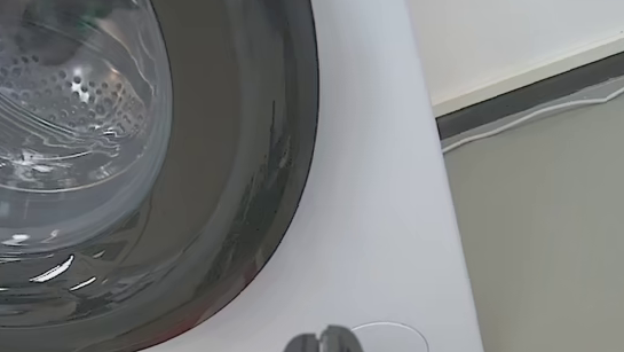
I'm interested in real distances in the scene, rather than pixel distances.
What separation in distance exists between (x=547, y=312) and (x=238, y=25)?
45.7 cm

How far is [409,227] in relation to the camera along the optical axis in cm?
45.8

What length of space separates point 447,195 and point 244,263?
0.169 meters

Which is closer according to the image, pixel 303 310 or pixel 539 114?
pixel 303 310

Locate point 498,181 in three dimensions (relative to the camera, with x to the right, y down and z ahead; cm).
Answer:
(26.1, 1.0, 78.5)

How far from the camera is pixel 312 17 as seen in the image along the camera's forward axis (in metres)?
0.334

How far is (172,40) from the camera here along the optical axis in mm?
344

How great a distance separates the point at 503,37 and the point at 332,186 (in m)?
0.564

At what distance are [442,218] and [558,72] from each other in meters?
0.537

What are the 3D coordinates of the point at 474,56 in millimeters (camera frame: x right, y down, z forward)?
(249, -180, 886)

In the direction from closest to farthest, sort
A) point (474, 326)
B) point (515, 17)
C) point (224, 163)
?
point (224, 163), point (474, 326), point (515, 17)

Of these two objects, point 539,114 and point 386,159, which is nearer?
point 386,159

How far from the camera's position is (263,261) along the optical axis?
16.43 inches

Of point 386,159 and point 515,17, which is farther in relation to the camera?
point 515,17

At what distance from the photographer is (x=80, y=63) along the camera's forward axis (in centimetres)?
40.0

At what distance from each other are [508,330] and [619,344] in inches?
4.24

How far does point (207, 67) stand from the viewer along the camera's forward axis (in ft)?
1.138

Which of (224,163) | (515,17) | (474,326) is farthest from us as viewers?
(515,17)

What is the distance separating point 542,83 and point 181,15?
702mm

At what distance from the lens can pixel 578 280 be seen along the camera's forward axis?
60.6 cm

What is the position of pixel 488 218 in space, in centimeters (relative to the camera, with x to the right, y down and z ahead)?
(23.3, 5.7, 73.8)

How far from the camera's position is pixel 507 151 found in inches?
32.69

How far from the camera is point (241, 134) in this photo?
0.365 metres
